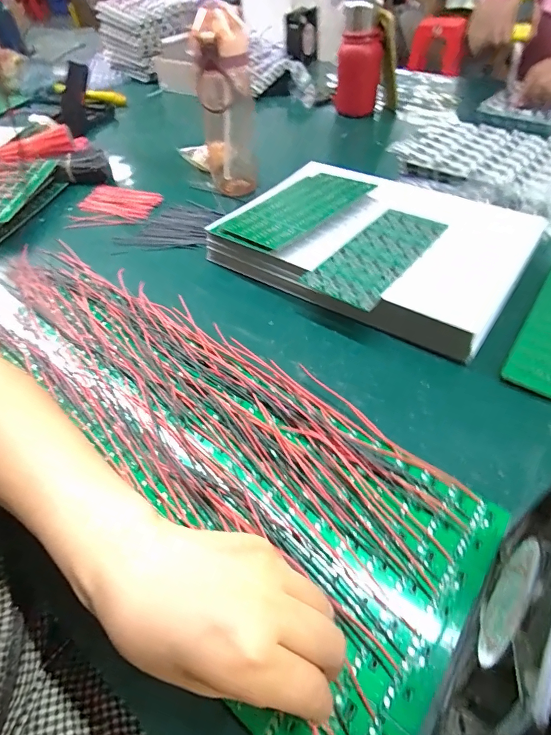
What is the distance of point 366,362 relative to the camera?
380 millimetres

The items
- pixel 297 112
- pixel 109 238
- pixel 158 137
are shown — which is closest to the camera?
pixel 109 238

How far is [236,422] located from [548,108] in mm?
845

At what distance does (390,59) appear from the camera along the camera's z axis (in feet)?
2.509

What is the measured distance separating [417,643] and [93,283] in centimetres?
45.0

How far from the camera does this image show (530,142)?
1.990ft

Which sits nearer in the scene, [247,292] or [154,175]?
[247,292]

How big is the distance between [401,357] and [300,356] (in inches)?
3.79

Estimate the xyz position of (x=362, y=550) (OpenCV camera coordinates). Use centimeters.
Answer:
(5.7, 11.9, 26.2)

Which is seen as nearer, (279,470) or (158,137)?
(279,470)

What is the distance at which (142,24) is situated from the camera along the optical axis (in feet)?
3.304

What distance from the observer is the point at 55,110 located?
0.953m

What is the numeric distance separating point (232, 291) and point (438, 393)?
24.6 centimetres

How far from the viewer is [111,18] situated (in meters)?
1.028

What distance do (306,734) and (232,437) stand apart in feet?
0.602

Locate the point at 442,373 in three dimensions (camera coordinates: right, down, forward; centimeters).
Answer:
(15.3, 0.6, 36.9)

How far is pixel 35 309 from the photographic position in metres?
0.437

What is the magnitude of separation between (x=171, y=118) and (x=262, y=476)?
107.5cm

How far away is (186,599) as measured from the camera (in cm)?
17.1

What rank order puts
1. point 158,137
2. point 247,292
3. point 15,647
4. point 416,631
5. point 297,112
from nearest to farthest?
point 416,631
point 15,647
point 247,292
point 297,112
point 158,137

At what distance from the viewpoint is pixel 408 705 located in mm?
210

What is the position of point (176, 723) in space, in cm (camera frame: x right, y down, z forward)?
(-5.1, 18.5, 20.9)

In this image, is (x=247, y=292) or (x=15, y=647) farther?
(x=247, y=292)
